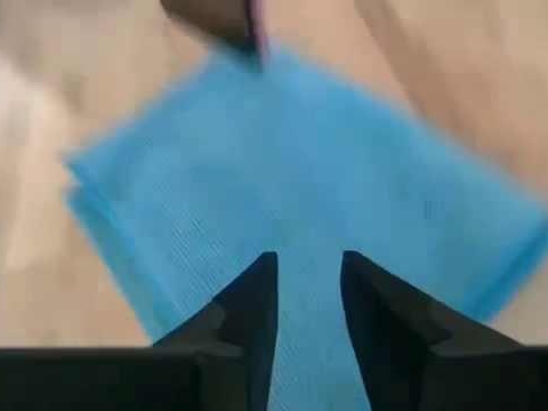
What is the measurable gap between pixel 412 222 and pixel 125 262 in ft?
0.47

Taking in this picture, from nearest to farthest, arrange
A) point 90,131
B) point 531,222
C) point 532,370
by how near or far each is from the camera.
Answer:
point 532,370 < point 531,222 < point 90,131

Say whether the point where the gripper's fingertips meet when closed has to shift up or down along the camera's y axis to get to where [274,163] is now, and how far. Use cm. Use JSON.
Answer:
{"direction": "up", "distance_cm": 4.0}

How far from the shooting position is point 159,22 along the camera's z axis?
12.33 inches

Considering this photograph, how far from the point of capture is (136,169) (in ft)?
0.69

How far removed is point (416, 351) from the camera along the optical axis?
0.204 ft

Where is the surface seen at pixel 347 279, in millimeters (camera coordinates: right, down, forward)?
(20, 20, 99)

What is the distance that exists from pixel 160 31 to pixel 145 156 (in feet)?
0.49

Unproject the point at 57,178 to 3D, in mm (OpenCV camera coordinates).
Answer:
(-145, -18, 250)

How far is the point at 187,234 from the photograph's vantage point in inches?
7.25

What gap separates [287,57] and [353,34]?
1.72 inches

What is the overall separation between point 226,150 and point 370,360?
145 millimetres

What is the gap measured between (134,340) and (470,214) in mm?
162

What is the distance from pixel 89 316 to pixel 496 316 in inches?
7.28

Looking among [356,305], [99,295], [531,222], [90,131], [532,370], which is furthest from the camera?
[90,131]

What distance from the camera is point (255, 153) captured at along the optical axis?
198 millimetres

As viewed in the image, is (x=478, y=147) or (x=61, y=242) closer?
(x=478, y=147)

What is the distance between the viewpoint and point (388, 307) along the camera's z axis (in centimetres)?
7.2

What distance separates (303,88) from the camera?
8.35 inches

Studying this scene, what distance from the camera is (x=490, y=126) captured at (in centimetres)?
16.6

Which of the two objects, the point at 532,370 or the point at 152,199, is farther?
the point at 152,199

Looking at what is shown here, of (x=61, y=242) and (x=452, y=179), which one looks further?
(x=61, y=242)

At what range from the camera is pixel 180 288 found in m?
0.17

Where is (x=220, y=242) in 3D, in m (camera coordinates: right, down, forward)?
(-0.025, 0.018, 0.179)

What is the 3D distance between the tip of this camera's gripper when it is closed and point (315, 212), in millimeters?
67

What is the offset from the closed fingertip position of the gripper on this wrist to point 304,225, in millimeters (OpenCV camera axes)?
(2, -10, 64)

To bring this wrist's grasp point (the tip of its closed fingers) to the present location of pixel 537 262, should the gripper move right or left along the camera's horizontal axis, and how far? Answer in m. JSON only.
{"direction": "right", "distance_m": 0.087}
